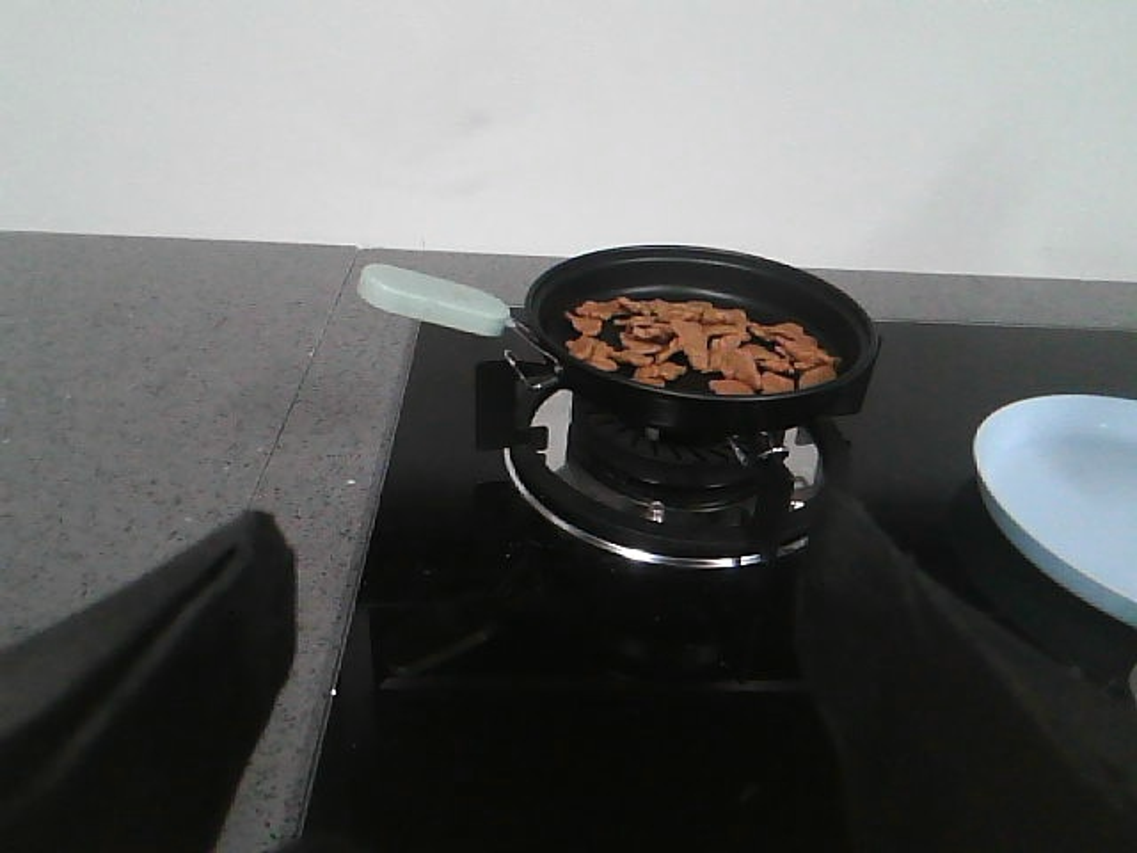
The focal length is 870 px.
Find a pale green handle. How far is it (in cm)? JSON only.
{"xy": [413, 294], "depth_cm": 35.3}
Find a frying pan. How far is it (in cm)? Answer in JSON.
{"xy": [775, 292], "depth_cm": 46.8}
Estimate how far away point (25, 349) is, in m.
0.518
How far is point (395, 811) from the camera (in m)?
0.284
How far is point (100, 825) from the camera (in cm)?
7.0
